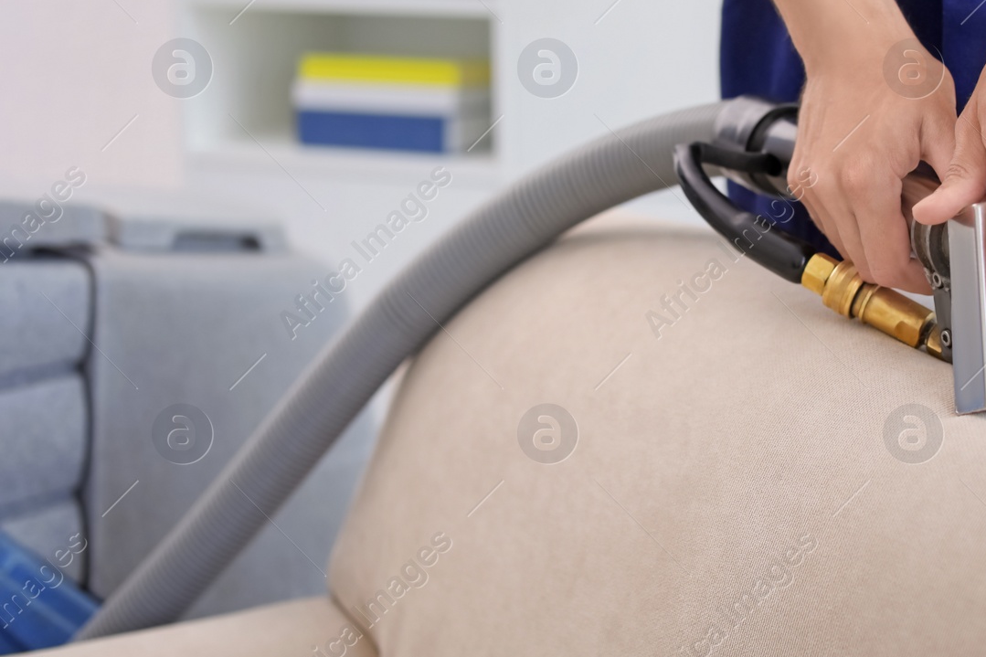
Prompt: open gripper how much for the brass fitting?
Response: 24 mm.

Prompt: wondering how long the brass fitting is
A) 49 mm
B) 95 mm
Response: B

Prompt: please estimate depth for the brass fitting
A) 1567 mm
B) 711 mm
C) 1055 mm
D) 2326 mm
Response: C

